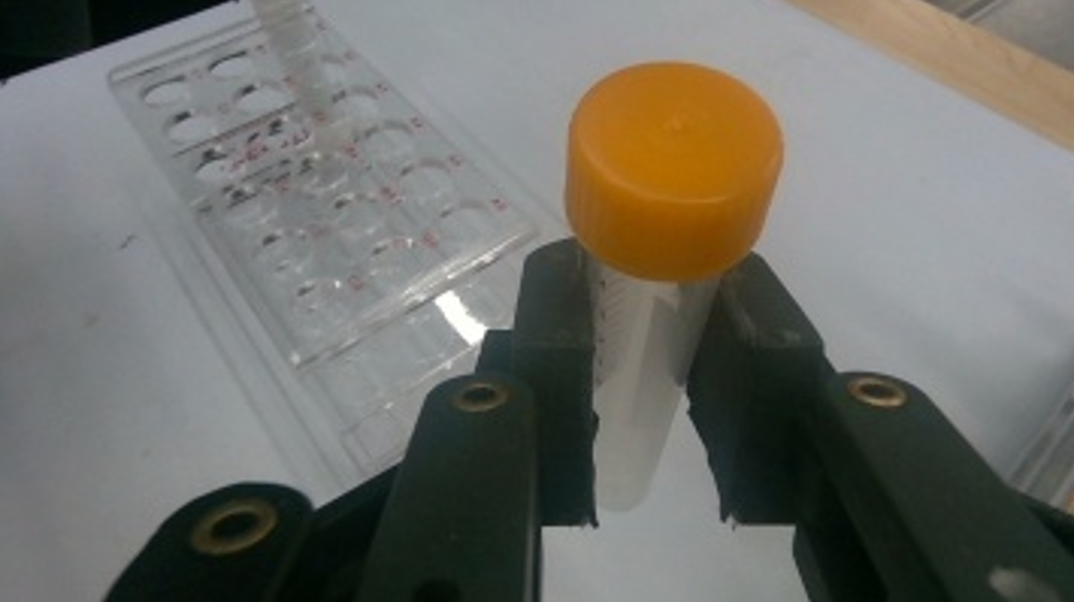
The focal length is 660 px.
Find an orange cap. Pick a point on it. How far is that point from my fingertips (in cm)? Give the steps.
Where the fingertips would meet: pixel (644, 340), depth ≈ 11.2 cm
Orange cap: pixel (676, 152), depth ≈ 5.5 cm
Ahead = object depth − fingertip depth = 5.5 − 11.2 = -5.7 cm
Right of the fingertips ≈ -0.2 cm
Down from the fingertips ≈ -1.9 cm
Straight-line distance = √(ahead² + right² + down²) = √((-5.7)² + (-0.2)² + (-1.9)²) = 6.0 cm
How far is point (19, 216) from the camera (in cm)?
28.6
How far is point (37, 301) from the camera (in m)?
0.261
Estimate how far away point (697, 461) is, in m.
0.227
